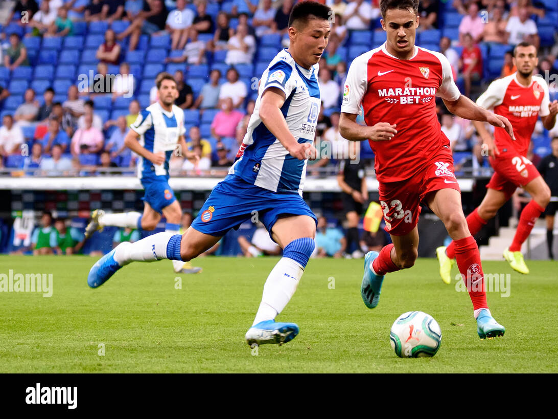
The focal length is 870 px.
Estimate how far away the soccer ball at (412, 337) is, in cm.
527.7
